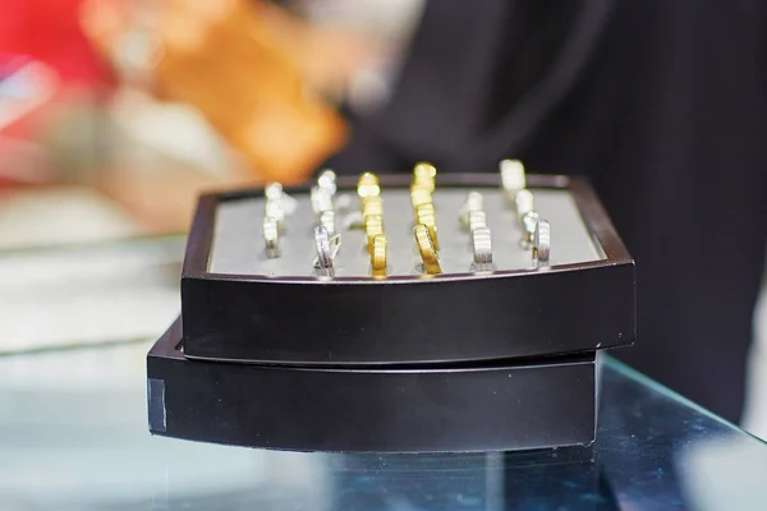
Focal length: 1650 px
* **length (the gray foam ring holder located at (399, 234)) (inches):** 5
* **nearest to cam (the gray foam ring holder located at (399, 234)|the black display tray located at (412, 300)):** black display tray
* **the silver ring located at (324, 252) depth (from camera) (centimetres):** 55
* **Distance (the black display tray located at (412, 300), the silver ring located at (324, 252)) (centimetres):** 4
